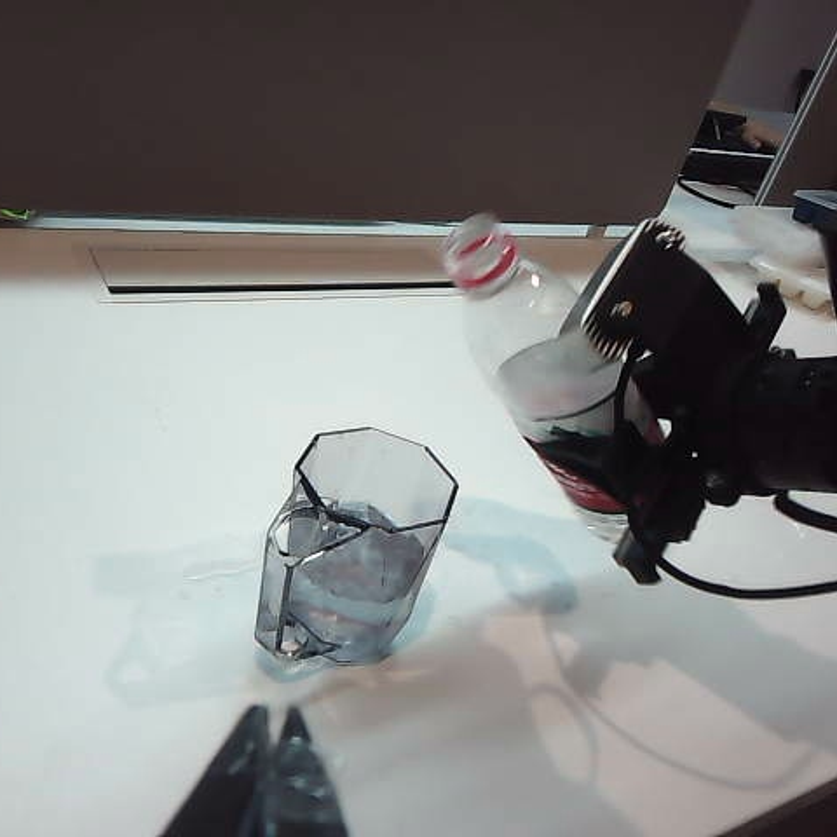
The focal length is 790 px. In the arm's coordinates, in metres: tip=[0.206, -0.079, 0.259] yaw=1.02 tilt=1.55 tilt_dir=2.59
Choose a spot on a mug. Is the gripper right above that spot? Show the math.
Mug: pixel (354, 550)
Spot straight below the gripper: below the image
Error right in the image: about 0.033 m
Error up in the image: about 0.214 m
Image right, in the arm's axes = (cos(yaw), sin(yaw)) = (cos(1.02), sin(1.02)) = (0.523, 0.852)
Image up, in the arm's axes = (-sin(yaw), cos(yaw)) = (-0.852, 0.523)
Move = error right * image right + error up * image up = 0.033 * (0.523, 0.852) + 0.214 * (-0.852, 0.523) = (-0.165, 0.140) m
New position = tip + move = (0.206, -0.079) + (-0.165, 0.140) = (0.041, 0.061) m
Distance to move = sqrt((-0.165)^2 + 0.140^2) = 0.216 m
Lined up (within 0.02 m)? 0.216 >= 0.02, so no
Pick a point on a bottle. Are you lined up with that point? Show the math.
Bottle: pixel (527, 340)
Spot straight below the gripper: below the image
Error right in the image: about 0.097 m
Error up in the image: about 0.268 m
Image right, in the arm's axes = (cos(yaw), sin(yaw)) = (cos(1.02), sin(1.02)) = (0.523, 0.852)
Image up, in the arm's axes = (-sin(yaw), cos(yaw)) = (-0.852, 0.523)
Move = error right * image right + error up * image up = 0.097 * (0.523, 0.852) + 0.268 * (-0.852, 0.523) = (-0.178, 0.223) m
New position = tip + move = (0.206, -0.079) + (-0.178, 0.223) = (0.028, 0.144) m
Distance to move = sqrt((-0.178)^2 + 0.223^2) = 0.285 m
Lined up (within 0.02 m)? 0.285 >= 0.02, so no
